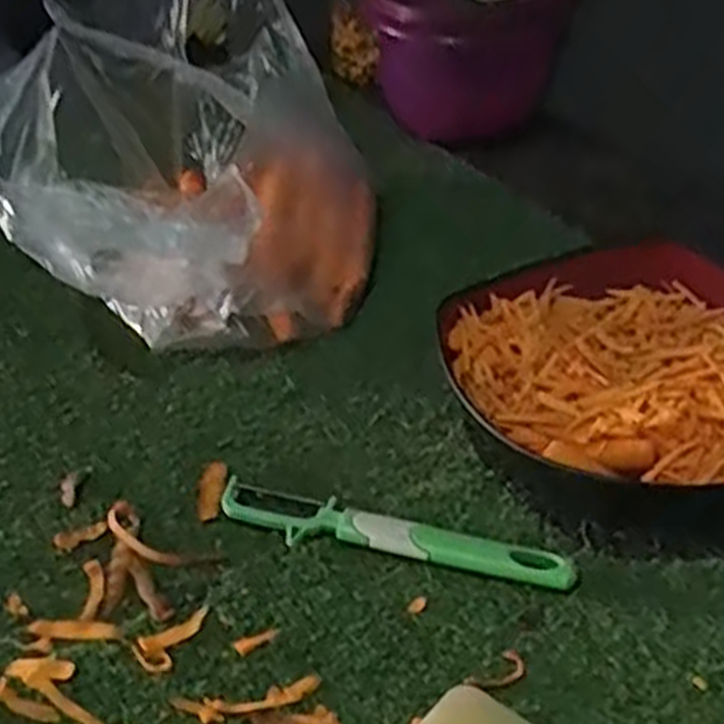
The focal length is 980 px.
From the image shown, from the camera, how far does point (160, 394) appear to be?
0.567m

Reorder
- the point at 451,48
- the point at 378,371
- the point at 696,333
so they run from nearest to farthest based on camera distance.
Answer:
the point at 696,333 < the point at 378,371 < the point at 451,48

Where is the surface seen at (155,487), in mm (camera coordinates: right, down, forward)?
(-109, 66, 507)

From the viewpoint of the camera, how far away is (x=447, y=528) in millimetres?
490

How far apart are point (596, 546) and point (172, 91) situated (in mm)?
405

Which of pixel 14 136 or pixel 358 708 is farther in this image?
pixel 14 136

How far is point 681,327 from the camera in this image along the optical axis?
533mm

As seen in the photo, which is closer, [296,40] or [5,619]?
[5,619]

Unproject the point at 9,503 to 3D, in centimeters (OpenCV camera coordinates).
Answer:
(-18.4, 7.4, 49.3)

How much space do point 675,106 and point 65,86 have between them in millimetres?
1547

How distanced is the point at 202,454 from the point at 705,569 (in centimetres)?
25.9

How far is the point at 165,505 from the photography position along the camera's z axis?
0.495m

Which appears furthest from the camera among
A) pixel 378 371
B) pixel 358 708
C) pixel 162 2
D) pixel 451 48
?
pixel 451 48

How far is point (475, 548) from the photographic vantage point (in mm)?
469

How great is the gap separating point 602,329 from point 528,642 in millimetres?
182

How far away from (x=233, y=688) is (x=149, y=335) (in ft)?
0.834

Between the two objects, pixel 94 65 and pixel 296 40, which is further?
pixel 296 40

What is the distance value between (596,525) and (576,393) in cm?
6.6

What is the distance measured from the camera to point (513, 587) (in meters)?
0.459

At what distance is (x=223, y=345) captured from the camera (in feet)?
1.961

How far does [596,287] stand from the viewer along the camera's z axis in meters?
0.567

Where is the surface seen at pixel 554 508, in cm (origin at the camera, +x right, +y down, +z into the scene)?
(9.6, 7.4, 49.6)

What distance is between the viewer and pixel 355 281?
0.642 m
